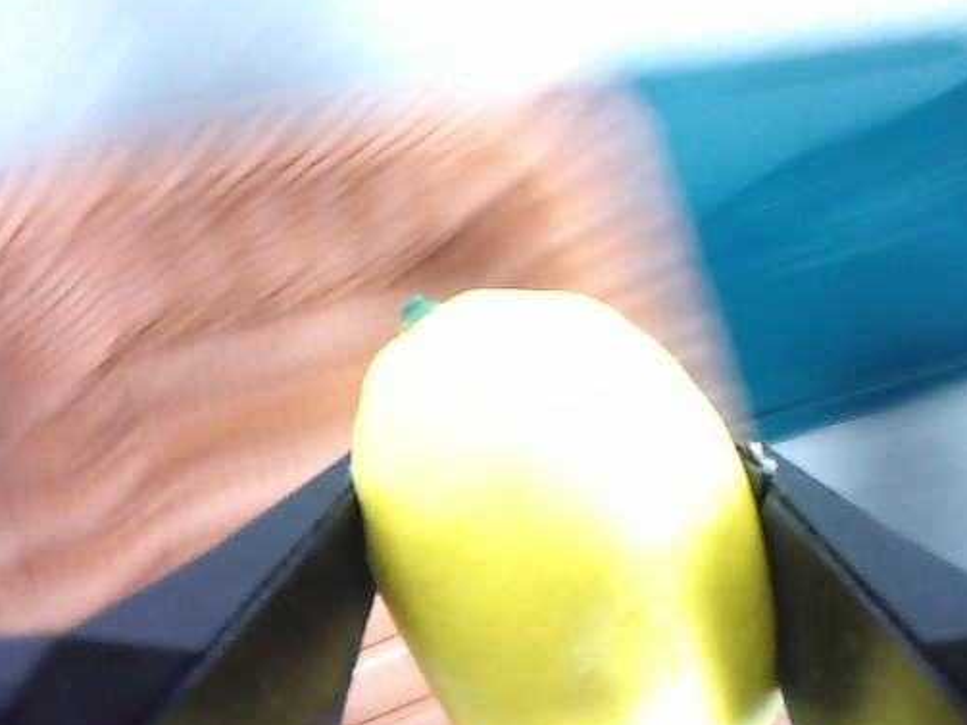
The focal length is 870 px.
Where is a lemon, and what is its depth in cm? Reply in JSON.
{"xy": [568, 552], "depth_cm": 9.1}
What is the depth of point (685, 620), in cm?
8.1
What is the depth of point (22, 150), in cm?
28.4
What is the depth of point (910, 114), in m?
0.386
